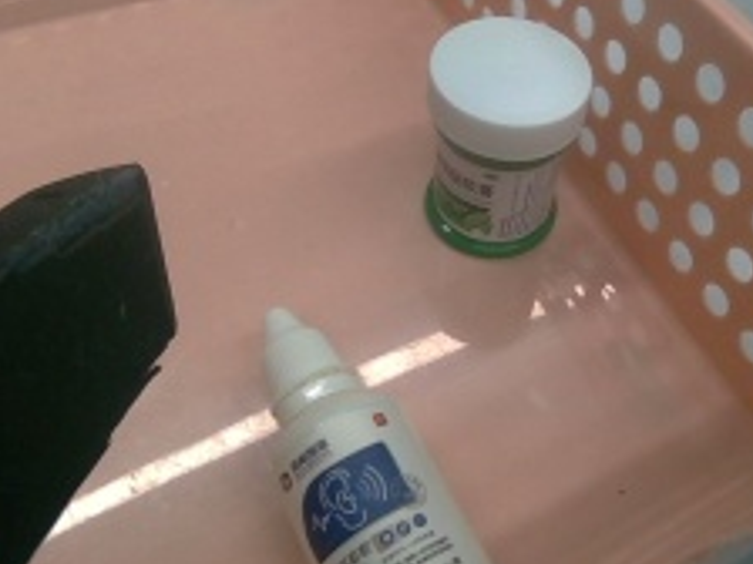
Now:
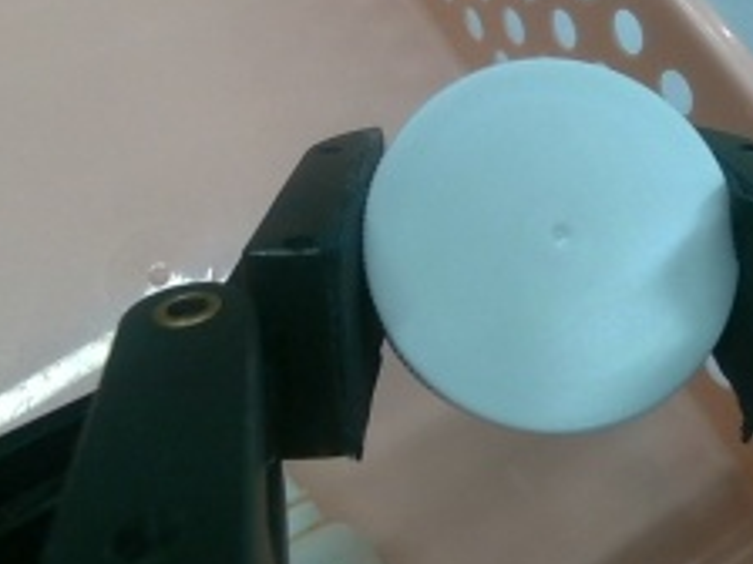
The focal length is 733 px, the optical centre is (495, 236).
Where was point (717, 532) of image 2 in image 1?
[721, 459]
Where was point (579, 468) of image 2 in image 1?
[594, 397]
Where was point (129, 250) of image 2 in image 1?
[214, 205]
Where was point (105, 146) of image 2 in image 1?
[203, 131]
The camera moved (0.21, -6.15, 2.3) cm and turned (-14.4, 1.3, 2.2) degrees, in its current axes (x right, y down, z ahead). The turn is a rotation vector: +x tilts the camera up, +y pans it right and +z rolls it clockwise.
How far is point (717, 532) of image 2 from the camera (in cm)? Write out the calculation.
Match in image 1: (721, 459)
Lens distortion: small
Corrected for the turn = (721, 459) rotated by (14.4, -1.3, -2.2) degrees = (699, 260)
Disparity in y = 260 - 532 = -272 px
Pixels from centre = 260 - 236 = 24 px
Depth = (focal length × move down - pixels from centre × move ahead) / disparity = (733 × (-6.15) - 24 × 2.3) / (-272) = (-4507.95 - 55.2) / (-272) = -4563.15 / (-272) = 16.8 cm
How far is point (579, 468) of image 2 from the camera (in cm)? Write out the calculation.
Match in image 1: (594, 397)
Lens distortion: small
Corrected for the turn = (594, 397) rotated by (14.4, -1.3, -2.2) degrees = (577, 207)
Disparity in y = 207 - 468 = -261 px
Pixels from centre = 207 - 236 = -29 px
Depth = (focal length × move down - pixels from centre × move ahead) / disparity = (733 × (-6.15) - (-29) × 2.3) / (-261) = (-4507.95 - (-66.7)) / (-261) = -4441.25 / (-261) = 17.0 cm
